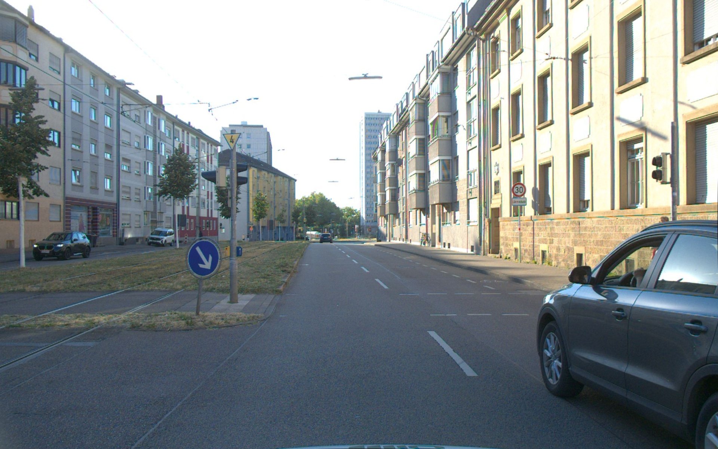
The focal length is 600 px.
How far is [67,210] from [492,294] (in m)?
43.5

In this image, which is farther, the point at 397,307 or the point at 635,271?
the point at 397,307

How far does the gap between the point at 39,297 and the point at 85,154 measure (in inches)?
1680

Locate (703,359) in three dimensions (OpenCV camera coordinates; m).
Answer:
(1.98, 0.78, 3.54)

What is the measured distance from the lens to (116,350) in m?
7.73

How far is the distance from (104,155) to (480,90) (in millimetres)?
39393

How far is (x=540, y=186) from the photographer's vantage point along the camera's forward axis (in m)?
24.3

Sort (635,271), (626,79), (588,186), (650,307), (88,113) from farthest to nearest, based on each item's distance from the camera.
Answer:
1. (88,113)
2. (588,186)
3. (626,79)
4. (635,271)
5. (650,307)

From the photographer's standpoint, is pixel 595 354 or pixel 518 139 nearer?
pixel 595 354

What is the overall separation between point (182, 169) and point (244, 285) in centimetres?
3240

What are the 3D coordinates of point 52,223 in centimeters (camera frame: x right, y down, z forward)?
(-2397, 19, 4632)

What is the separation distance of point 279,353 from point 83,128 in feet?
168

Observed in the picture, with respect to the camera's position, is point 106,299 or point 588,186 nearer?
point 106,299

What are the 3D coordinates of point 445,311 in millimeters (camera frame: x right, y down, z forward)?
(1575, 1682, 11721)

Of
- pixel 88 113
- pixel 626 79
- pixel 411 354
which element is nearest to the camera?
pixel 411 354

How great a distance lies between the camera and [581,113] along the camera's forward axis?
2051 cm

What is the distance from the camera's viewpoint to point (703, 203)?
46.0 ft

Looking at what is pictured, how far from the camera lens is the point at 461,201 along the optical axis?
36.9 meters

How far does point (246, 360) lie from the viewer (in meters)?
7.31

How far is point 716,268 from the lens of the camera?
3838 mm

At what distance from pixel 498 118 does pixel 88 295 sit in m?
22.1

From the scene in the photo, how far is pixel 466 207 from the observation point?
1405 inches

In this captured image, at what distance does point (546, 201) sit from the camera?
24246 mm
